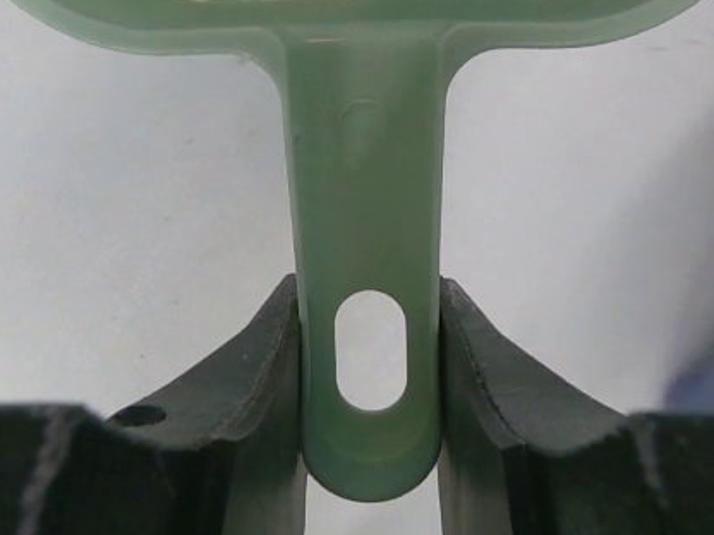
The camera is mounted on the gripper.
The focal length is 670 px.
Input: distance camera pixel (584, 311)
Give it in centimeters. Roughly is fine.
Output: 36 centimeters
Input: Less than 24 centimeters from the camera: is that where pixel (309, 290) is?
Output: Yep
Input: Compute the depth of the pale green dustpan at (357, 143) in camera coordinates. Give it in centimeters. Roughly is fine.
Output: 11 centimeters
